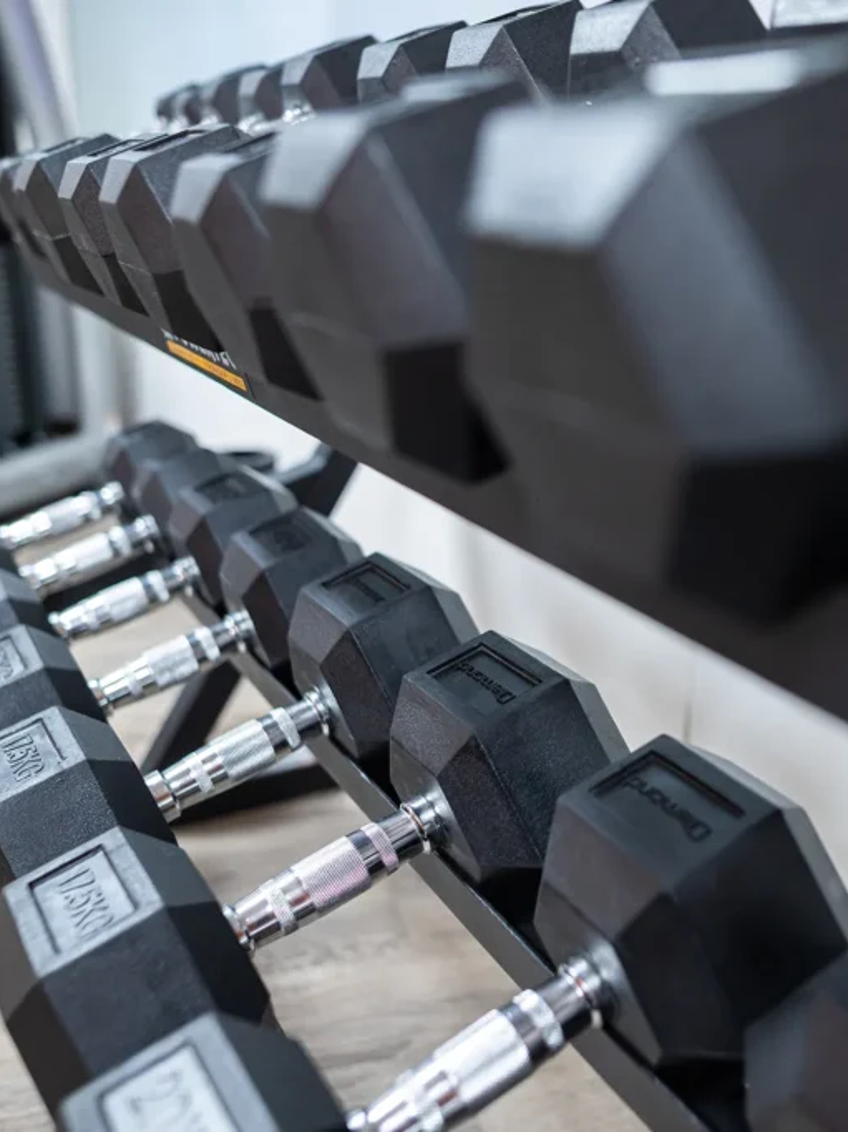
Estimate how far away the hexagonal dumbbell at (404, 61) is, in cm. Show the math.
Opposite edges: (359, 61), (466, 24)
True span ≈ 7.6 cm
Span in the image = √((466 - 359)² + (61 - 24)²) = 113 px
Focal length ≈ 1080 px
Depth = focal length × true span / span in the image = 1080 × 7.6 / 113 = 72.6 cm
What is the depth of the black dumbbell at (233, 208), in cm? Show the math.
Opposite edges: (364, 36), (305, 398)
True span ≈ 16.0 cm
Span in the image = √((364 - 305)² + (398 - 36)²) = 367 px
Depth = focal length × true span / span in the image = 1080 × 16.0 / 367 = 47.1 cm
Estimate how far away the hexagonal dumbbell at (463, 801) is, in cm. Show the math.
Opposite edges: (497, 634), (253, 950)
True span ≈ 28.1 cm
Span in the image = √((497 - 253)² + (950 - 634)²) = 399 px
Depth = focal length × true span / span in the image = 1080 × 28.1 / 399 = 76.1 cm
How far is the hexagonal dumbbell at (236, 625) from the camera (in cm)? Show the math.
Opposite edges: (107, 716), (331, 526)
True span ≈ 29.5 cm
Span in the image = √((331 - 107)² + (716 - 526)²) = 294 px
Depth = focal length × true span / span in the image = 1080 × 29.5 / 294 = 108.4 cm
